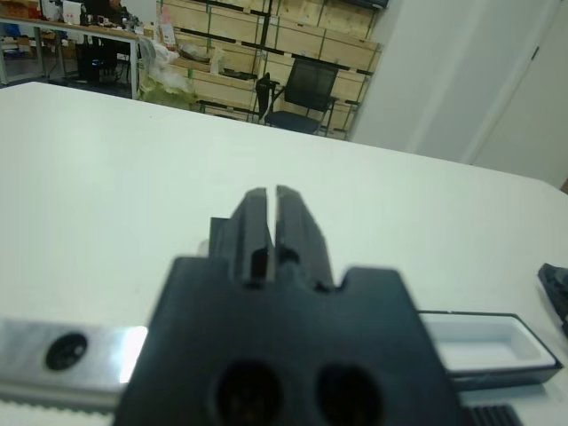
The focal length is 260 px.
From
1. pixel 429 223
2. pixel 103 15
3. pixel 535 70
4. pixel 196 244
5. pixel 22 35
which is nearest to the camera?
pixel 196 244

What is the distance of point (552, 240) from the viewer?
400 millimetres

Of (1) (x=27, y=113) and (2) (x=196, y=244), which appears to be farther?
(1) (x=27, y=113)

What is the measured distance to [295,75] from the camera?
89.51 inches

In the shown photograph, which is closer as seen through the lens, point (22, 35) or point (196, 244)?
point (196, 244)

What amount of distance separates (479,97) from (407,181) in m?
2.525

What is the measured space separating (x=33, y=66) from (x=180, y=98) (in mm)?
2748

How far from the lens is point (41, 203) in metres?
0.247

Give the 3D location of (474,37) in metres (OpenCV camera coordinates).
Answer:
(1.676, -1.439, 2.077)

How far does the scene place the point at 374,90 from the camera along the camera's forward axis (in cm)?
241.8

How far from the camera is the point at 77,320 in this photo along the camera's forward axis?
0.528 ft

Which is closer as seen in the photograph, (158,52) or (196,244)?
(196,244)

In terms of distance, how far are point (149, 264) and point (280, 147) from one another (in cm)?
38.1

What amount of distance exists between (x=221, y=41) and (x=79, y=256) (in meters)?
2.904

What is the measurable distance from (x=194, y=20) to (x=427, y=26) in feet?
6.731

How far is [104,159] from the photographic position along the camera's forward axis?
0.346 metres

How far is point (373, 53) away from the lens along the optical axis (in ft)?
7.890

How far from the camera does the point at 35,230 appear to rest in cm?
21.7

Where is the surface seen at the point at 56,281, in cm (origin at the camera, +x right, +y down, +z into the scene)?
(-14.7, 4.7, 18.0)

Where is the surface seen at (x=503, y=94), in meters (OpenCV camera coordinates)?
(2.017, -1.029, 2.197)

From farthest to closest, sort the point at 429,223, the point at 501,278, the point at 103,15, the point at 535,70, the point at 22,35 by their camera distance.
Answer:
the point at 22,35 → the point at 103,15 → the point at 535,70 → the point at 429,223 → the point at 501,278

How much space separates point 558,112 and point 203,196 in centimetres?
269.6

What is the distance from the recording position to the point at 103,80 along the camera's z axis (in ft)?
10.763
